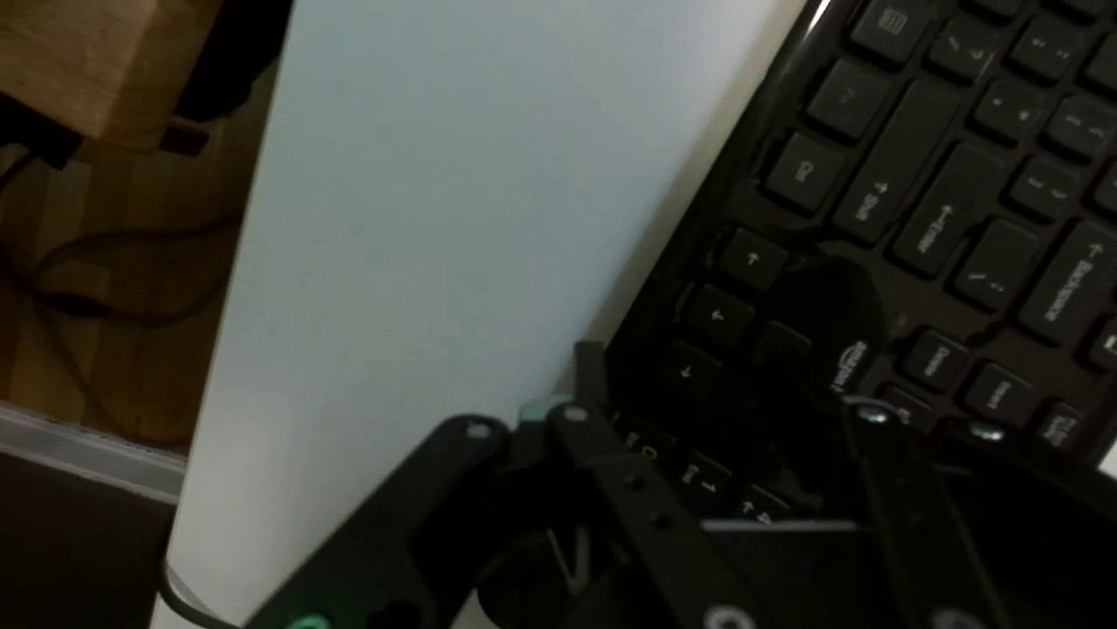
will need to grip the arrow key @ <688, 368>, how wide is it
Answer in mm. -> 17 millimetres
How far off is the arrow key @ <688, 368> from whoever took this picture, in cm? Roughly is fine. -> 19 centimetres
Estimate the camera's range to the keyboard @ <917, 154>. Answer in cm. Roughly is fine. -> 18 centimetres
